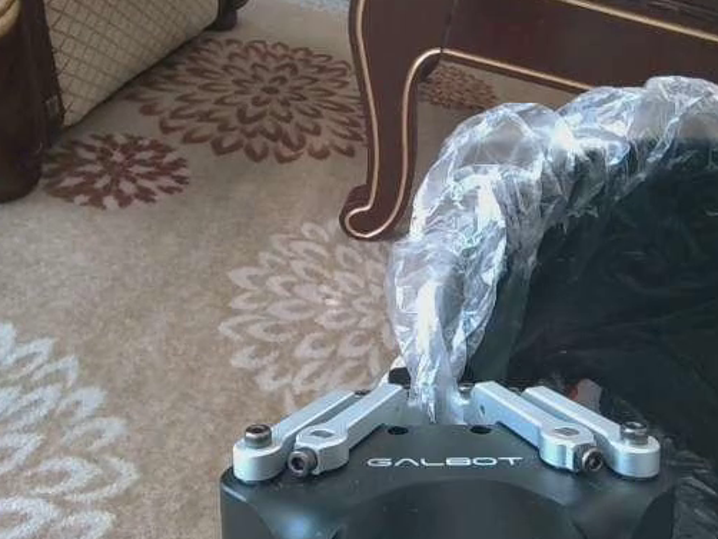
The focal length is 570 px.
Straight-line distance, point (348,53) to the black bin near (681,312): 1361 millimeters.
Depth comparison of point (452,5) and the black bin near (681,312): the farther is point (452,5).
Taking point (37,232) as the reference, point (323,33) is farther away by 773 millimeters.
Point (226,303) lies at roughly 739 millimeters from the camera.
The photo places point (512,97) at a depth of 1440 millimeters.
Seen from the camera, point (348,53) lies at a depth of 1472 millimeters.
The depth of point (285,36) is 1480 millimeters.
